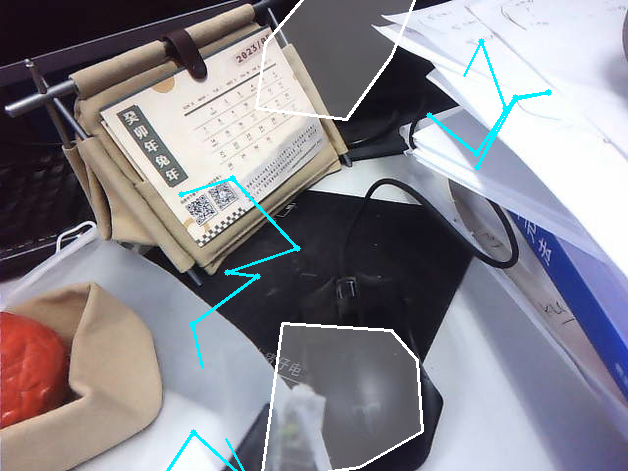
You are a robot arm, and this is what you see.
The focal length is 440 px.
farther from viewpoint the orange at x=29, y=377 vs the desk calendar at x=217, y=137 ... desk calendar
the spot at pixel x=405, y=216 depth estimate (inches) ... 13.3
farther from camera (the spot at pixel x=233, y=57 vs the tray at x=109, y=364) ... spot at pixel x=233, y=57
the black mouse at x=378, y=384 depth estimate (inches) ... 7.7
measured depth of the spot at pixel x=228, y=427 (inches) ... 9.0
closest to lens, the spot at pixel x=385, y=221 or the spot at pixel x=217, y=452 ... spot at pixel x=217, y=452
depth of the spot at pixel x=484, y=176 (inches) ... 8.4
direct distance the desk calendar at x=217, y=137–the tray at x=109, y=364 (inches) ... 7.0
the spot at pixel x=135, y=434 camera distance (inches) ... 9.4
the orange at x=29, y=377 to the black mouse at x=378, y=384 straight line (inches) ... 7.0
